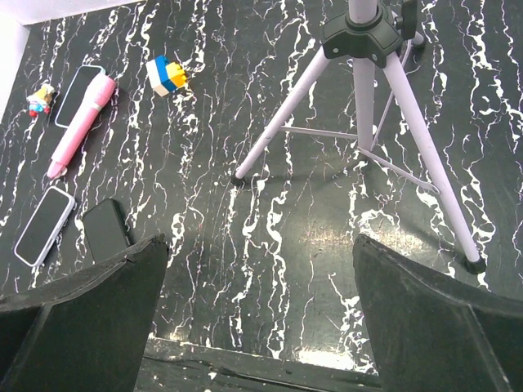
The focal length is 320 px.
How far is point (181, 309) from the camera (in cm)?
50.4
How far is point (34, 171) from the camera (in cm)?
68.6
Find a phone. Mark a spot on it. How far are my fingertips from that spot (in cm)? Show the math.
Where the fingertips would meet: at (258, 241), depth: about 14.9 cm
Phone: at (42, 229), depth: about 62.2 cm
Ahead = object depth - fingertip depth = 62.2 - 14.9 = 47.3 cm
Right of the fingertips: about -42.8 cm
Down from the fingertips: about 3.9 cm
Straight-line distance = sqrt(ahead^2 + right^2 + down^2) = sqrt(47.3^2 + (-42.8)^2 + 3.9^2) = 63.9 cm
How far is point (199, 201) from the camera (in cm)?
54.5
